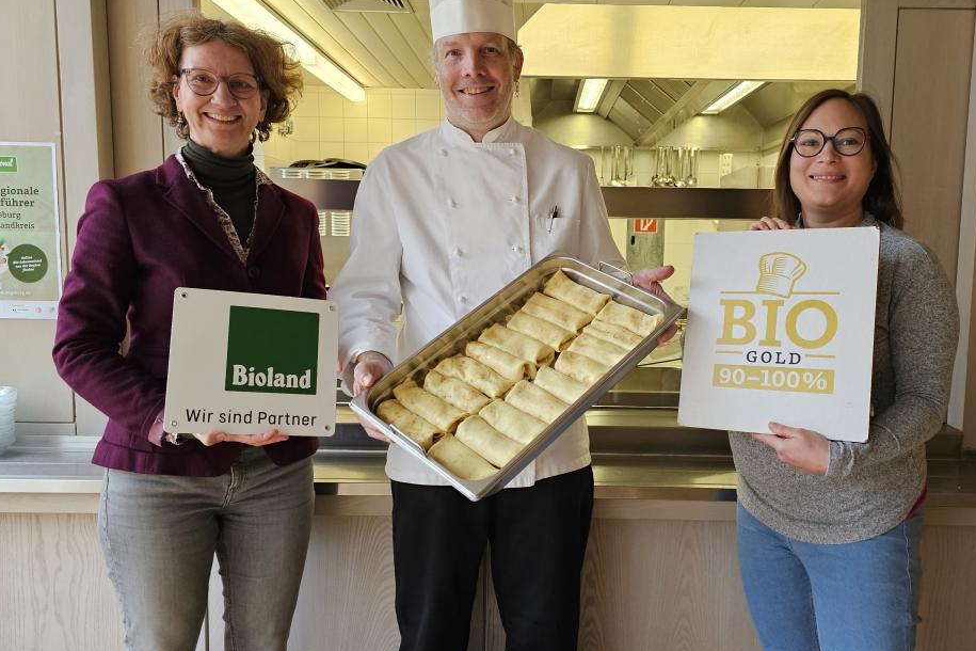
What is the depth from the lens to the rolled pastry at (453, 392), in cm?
129.2
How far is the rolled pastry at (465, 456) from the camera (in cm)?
117.3
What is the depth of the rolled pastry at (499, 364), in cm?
133.3
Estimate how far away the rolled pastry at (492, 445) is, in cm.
120.3
